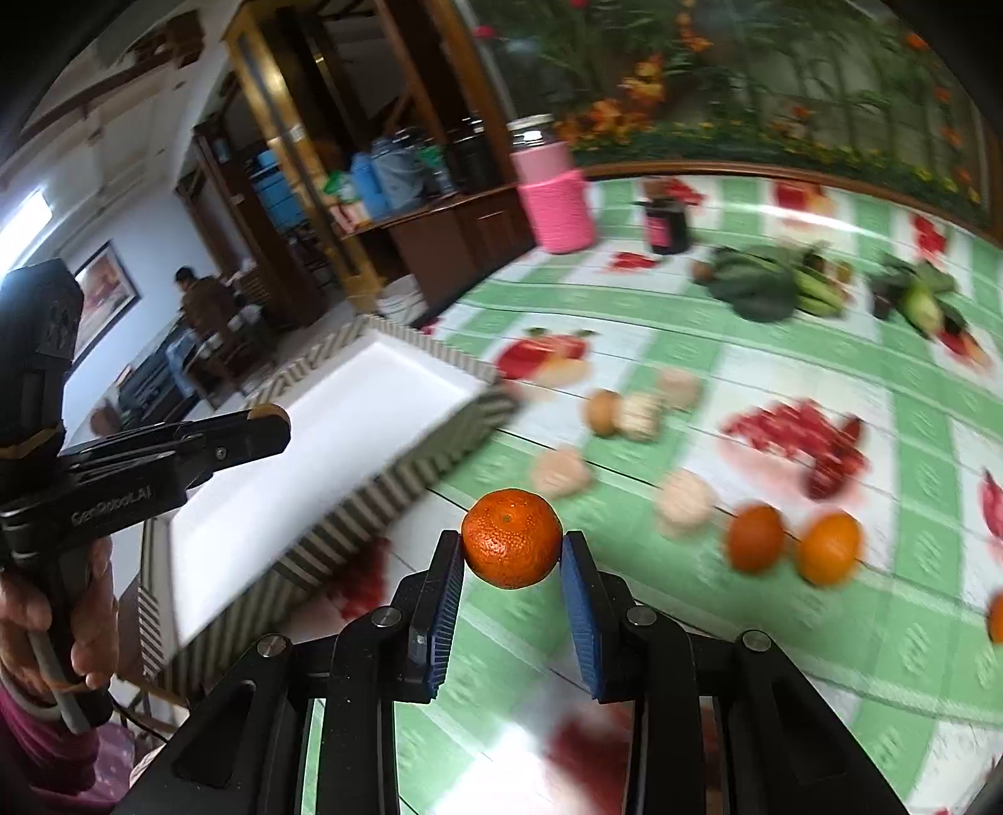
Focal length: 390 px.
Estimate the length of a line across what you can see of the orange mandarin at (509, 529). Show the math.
Physical span ≈ 3.2 cm
Edge pixels: (499, 490), (525, 587)
Span in the image = √((525 - 499)² + (587 - 490)²) = 100 px
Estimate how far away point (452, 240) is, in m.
1.366
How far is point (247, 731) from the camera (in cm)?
4.1
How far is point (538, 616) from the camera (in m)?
0.163
